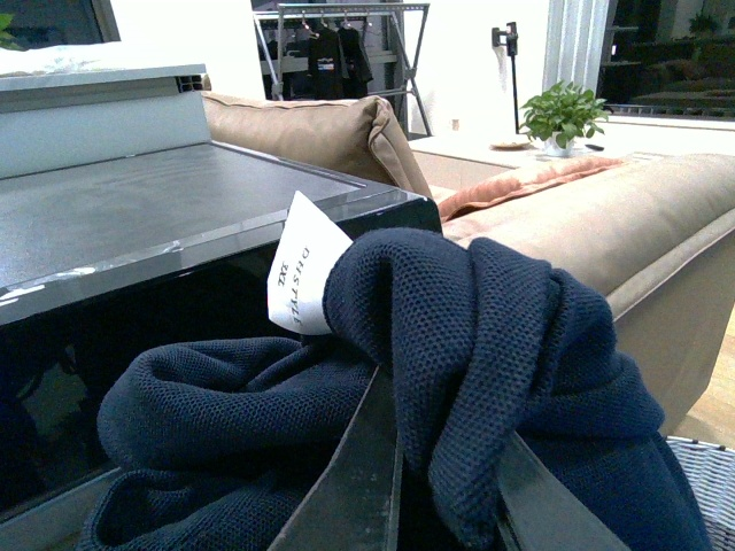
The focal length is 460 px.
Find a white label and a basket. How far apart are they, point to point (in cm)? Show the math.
White label: pixel (312, 246), depth ≈ 11.1 cm
Basket: pixel (708, 464), depth ≈ 67.5 cm
Difference in the image plane ≈ 59.0 cm
Depth difference = 67.5 - 11.1 = 56.4 cm
Total distance = √(difference in the image plane² + depth difference²) = √(59.0² + 56.4²) = 81.6 cm
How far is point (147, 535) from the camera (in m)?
0.084
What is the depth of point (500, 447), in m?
0.062
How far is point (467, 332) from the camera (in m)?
0.067
